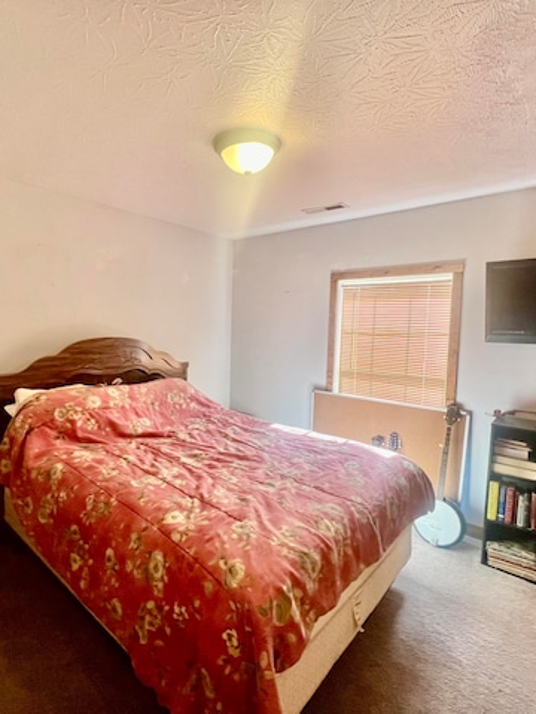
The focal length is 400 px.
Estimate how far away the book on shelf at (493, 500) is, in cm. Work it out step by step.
Edges: (494, 480), (490, 520)
Real size ≈ 24.4 cm
Apparent size = √((494 - 490)² + (520 - 480)²) = 40 px
Distance = focal length × real size / apparent size = 400 × 24.4 / 40 = 244.0 cm
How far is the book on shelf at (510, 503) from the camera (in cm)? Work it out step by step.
Edges: (511, 486), (508, 524)
Real size ≈ 22.8 cm
Apparent size = √((511 - 508)² + (524 - 486)²) = 38 px
Distance = focal length × real size / apparent size = 400 × 22.8 / 38 = 240.0 cm
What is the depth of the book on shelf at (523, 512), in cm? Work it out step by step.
Edges: (524, 492), (521, 527)
Real size ≈ 20.8 cm
Apparent size = √((524 - 521)² + (527 - 492)²) = 35 px
Distance = focal length × real size / apparent size = 400 × 20.8 / 35 = 237.7 cm
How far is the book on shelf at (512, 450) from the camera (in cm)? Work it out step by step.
Edges: (493, 445), (531, 452)
Real size ≈ 22.7 cm
Apparent size = √((531 - 493)² + (452 - 445)²) = 39 px
Distance = focal length × real size / apparent size = 400 × 22.7 / 39 = 232.8 cm
